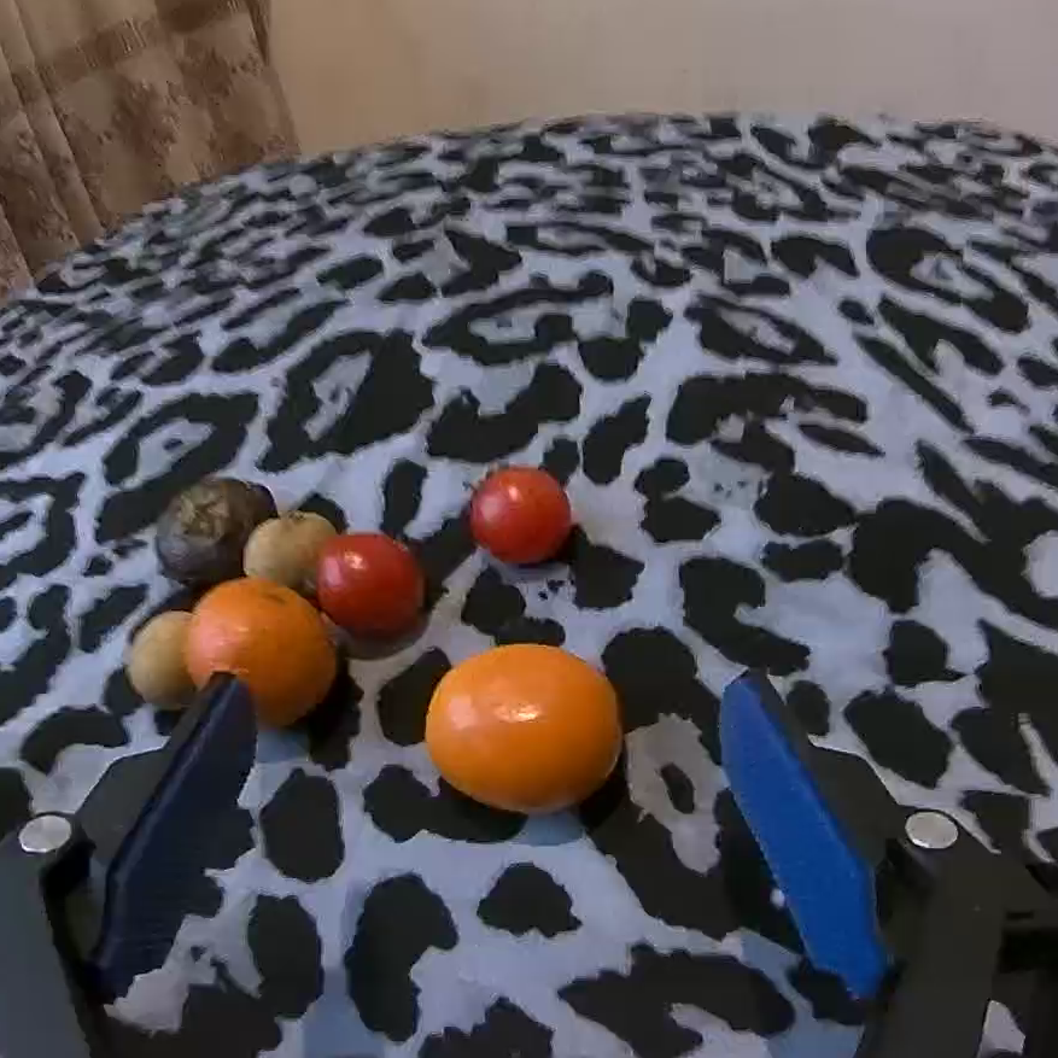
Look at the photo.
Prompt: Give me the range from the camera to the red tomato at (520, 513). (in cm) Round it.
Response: About 20 centimetres.

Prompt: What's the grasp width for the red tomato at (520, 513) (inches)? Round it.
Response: The red tomato at (520, 513): about 1 inch.

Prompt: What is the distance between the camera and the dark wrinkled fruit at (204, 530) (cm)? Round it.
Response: 21 centimetres or so.

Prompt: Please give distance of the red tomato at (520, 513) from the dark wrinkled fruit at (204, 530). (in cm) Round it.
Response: I'd say 10 centimetres.

